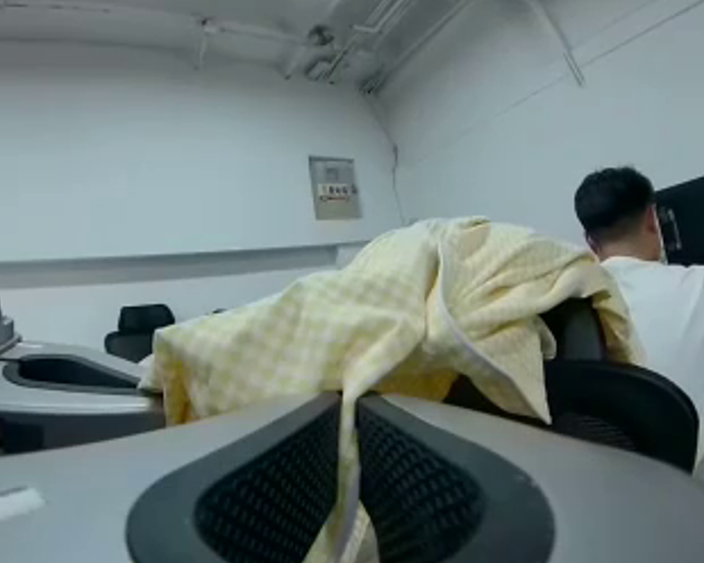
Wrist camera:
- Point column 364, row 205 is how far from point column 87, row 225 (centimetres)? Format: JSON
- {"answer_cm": 213.3}
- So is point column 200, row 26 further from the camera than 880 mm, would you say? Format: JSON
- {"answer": true}
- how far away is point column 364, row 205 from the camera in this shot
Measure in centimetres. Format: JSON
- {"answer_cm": 295.7}
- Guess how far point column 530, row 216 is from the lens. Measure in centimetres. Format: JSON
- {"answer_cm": 211.8}
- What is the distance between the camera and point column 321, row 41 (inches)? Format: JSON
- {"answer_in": 81.7}
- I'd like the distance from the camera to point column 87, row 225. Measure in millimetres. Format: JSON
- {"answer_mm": 1842}
